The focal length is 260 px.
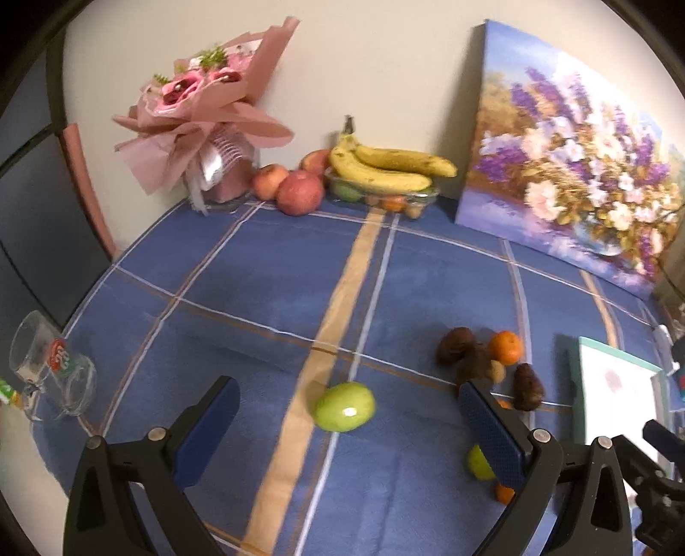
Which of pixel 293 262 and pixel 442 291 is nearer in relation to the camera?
pixel 442 291

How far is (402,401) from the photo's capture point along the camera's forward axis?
223 millimetres

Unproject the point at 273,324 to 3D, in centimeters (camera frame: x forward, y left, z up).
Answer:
(27.0, 7.7, -2.6)

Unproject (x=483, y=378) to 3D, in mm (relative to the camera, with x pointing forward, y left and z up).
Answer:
(208, -125, -71)

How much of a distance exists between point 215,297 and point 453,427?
29.5 centimetres

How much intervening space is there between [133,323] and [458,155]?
0.591 meters

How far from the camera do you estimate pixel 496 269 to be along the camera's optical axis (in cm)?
34.0

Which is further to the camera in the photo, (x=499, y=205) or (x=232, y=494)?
(x=499, y=205)

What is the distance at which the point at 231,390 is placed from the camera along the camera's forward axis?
0.314 ft

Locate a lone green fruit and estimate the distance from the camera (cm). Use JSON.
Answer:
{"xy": [345, 406], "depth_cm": 18.9}

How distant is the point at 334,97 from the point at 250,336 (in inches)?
17.22

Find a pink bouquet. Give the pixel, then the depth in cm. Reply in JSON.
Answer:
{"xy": [205, 111], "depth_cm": 22.2}

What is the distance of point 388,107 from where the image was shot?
14.68 inches

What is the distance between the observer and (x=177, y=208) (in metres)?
0.432

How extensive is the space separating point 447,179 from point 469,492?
502mm

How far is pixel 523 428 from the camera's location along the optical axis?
0.064m

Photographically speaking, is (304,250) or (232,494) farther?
(304,250)

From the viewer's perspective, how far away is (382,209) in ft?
1.393

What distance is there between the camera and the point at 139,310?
0.272m

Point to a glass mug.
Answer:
(46,368)
